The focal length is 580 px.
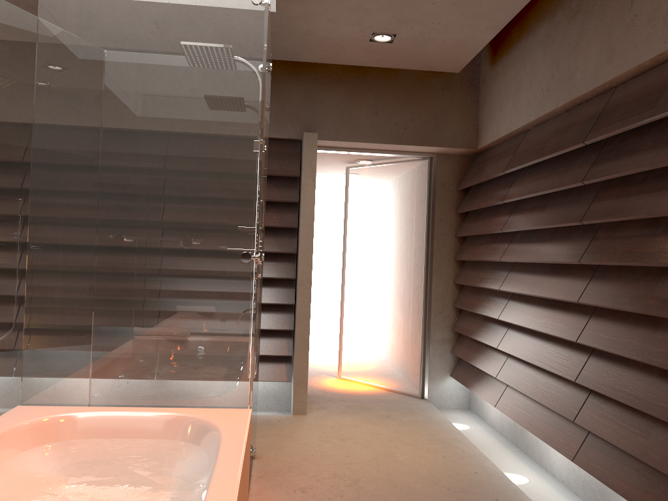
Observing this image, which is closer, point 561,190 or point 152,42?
point 152,42

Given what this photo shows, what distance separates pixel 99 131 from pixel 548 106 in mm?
2409

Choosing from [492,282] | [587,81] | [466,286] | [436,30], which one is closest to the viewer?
[587,81]

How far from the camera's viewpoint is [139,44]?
7.59 feet

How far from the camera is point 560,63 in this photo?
10.5ft

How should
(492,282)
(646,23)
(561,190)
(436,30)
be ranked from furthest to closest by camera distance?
(492,282) > (436,30) > (561,190) > (646,23)

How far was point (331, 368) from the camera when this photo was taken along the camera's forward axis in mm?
5845

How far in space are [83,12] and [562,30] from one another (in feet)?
7.97

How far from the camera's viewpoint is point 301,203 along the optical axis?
4.09 metres

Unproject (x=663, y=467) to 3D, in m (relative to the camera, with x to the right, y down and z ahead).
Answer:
(1.20, 0.79, 2.12)

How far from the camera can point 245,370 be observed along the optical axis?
2.35 metres

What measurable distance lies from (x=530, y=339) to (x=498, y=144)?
1568 millimetres

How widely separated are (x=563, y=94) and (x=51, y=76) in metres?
2.51

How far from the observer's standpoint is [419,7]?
315 centimetres

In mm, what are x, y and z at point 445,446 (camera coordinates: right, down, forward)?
(680, 1192, 3517)

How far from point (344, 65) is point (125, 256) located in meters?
2.68

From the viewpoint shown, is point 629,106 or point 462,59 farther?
point 462,59

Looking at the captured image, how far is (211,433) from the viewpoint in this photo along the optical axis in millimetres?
2089

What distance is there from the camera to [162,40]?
232 cm

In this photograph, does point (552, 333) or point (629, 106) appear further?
point (552, 333)

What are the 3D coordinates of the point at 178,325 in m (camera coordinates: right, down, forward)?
(-0.62, 0.30, 2.32)

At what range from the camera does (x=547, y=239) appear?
3.23 meters

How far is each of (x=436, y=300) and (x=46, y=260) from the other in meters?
3.14
